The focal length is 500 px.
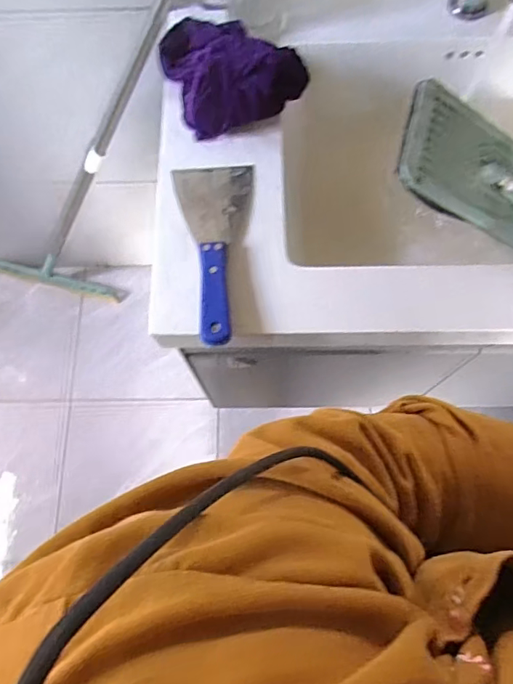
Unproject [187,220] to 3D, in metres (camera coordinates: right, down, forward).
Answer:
(-0.080, -0.140, 0.578)

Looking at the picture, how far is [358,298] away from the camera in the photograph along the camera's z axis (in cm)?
57.6

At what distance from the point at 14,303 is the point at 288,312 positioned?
1148 mm

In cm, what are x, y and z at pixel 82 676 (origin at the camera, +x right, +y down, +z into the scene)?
(-3.9, 7.6, 11.4)

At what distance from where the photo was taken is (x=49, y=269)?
1.384 meters

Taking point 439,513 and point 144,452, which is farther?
point 144,452

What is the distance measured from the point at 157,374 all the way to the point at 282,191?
85.3cm

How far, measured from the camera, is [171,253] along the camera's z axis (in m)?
0.572

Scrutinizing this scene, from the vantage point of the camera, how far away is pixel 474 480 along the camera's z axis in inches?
11.15

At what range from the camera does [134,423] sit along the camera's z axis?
134.8 centimetres

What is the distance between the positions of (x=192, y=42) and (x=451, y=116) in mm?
329

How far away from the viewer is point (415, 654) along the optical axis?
131mm

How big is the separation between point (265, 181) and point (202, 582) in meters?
0.524

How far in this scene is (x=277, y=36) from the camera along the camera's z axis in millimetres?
677

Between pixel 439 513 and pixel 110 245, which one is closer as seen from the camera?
pixel 439 513

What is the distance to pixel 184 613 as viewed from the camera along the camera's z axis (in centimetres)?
12.9

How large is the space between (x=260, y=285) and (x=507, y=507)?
1.152 feet

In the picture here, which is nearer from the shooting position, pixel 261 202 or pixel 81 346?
pixel 261 202

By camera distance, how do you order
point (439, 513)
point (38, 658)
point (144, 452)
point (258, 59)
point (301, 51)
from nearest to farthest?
point (38, 658) < point (439, 513) < point (258, 59) < point (301, 51) < point (144, 452)

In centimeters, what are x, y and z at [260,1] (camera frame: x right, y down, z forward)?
(0.5, -43.0, 63.8)

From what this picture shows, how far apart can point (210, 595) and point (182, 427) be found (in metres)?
1.235

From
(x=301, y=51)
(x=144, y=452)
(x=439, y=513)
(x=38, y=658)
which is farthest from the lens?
(x=144, y=452)

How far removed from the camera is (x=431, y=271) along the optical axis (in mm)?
570
